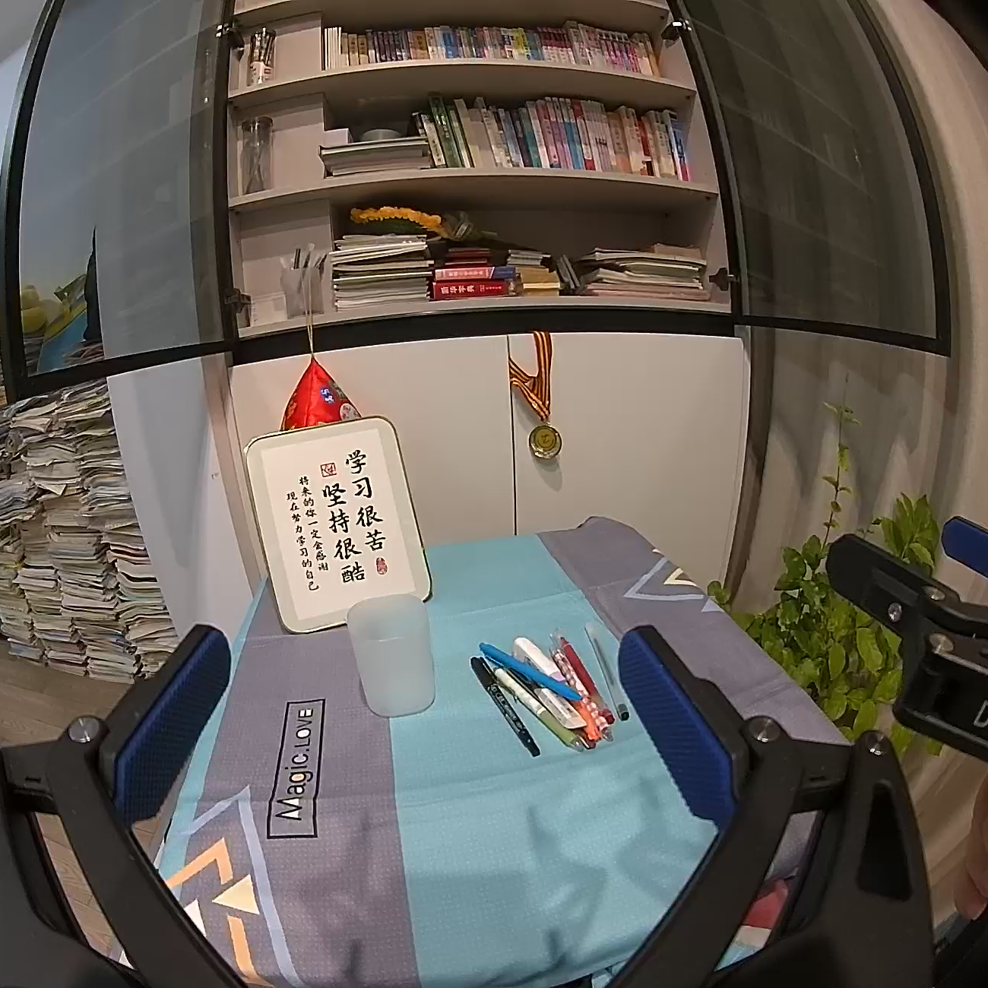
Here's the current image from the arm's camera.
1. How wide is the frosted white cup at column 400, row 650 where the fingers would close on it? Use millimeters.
about 64mm
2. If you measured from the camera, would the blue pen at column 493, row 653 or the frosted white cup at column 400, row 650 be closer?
the frosted white cup
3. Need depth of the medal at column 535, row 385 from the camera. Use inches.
about 31.8in
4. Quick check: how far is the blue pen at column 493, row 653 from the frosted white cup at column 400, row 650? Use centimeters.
about 13.1cm
